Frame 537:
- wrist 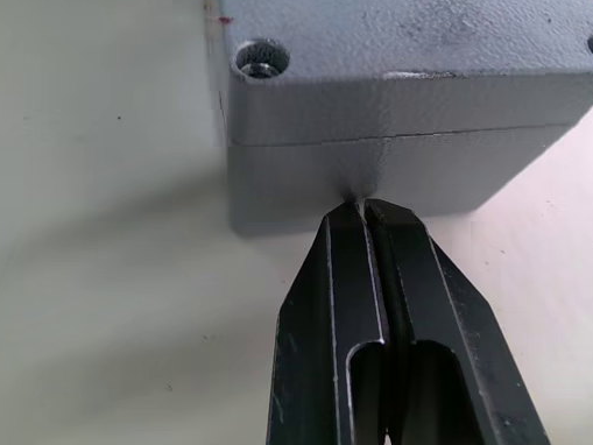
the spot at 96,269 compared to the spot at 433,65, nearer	the spot at 433,65
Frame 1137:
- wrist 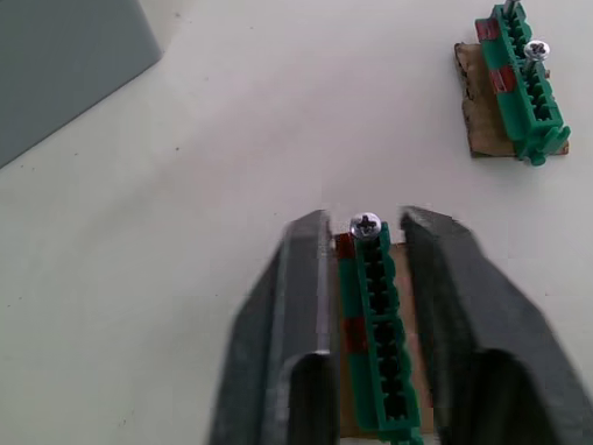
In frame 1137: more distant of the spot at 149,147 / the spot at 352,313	the spot at 149,147
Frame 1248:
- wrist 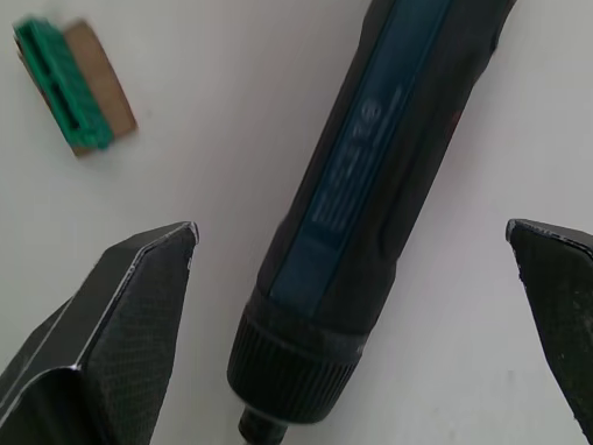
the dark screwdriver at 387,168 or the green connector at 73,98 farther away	the green connector
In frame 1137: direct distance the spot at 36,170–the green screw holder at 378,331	11 cm
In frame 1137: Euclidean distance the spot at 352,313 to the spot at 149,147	8 cm
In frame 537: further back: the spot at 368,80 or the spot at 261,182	the spot at 261,182
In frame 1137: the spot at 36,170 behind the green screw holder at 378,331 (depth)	4 cm
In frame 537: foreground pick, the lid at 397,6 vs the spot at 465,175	the lid at 397,6
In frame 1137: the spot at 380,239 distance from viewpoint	11 cm
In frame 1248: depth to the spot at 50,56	15 cm
